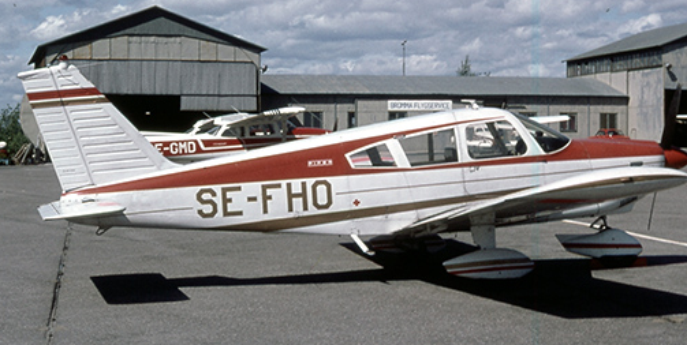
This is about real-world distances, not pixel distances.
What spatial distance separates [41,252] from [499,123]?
22.8 feet

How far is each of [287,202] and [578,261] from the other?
13.7 ft

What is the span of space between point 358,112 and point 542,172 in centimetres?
4367

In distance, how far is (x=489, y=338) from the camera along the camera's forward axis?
20.7 ft

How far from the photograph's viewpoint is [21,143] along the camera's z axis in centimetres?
6044

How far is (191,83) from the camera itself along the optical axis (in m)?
44.8

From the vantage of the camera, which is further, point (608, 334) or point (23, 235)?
point (23, 235)

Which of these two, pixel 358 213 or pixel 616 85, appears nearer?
pixel 358 213

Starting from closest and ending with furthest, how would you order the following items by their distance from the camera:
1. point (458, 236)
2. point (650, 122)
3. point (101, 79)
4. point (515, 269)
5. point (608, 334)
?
1. point (608, 334)
2. point (515, 269)
3. point (458, 236)
4. point (101, 79)
5. point (650, 122)

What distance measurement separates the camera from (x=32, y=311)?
7489 millimetres

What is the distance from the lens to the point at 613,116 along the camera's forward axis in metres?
58.1

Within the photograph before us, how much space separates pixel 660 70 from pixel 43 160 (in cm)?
4307

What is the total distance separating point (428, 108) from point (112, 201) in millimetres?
44504

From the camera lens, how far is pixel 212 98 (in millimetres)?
44941

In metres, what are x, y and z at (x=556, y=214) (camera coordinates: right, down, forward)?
(2.44, 0.49, 8.54)

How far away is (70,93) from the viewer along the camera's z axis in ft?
26.4

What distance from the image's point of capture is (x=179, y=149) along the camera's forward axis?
2254 cm

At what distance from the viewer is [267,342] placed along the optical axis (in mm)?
6262

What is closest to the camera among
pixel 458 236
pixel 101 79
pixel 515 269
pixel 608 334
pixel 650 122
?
pixel 608 334

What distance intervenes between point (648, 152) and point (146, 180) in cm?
577

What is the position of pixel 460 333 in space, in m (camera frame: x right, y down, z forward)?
(1.02, 1.40, 6.49)

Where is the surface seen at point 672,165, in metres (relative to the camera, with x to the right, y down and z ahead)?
(4.00, -0.08, 9.02)

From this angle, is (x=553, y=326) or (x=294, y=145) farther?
(x=294, y=145)
